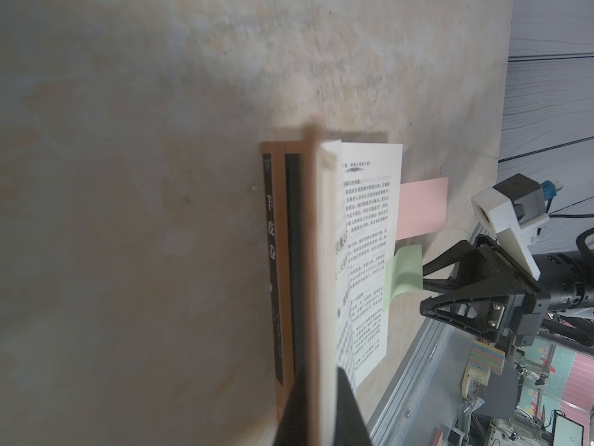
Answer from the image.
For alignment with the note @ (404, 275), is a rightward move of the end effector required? yes
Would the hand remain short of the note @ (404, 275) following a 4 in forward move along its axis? yes
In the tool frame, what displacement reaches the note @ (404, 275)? right by 4.0 in / down by 3.4 in / forward by 6.2 in
